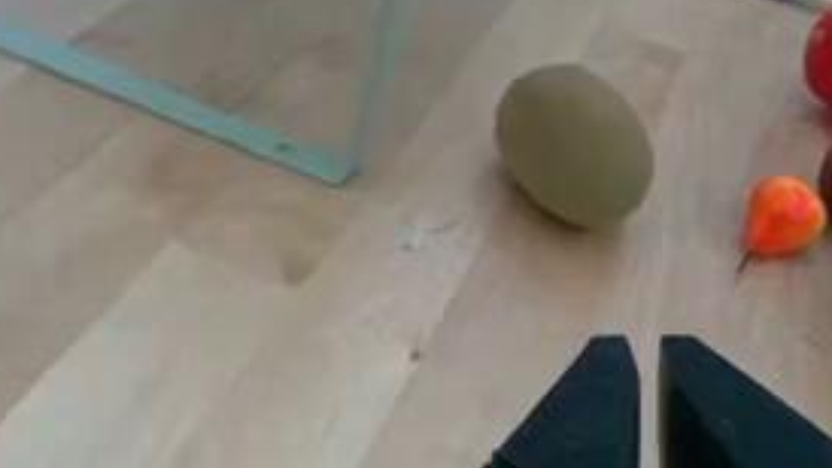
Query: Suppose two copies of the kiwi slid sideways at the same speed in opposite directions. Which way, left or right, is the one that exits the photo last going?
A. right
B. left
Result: B. left
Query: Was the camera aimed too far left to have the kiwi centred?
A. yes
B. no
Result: A. yes
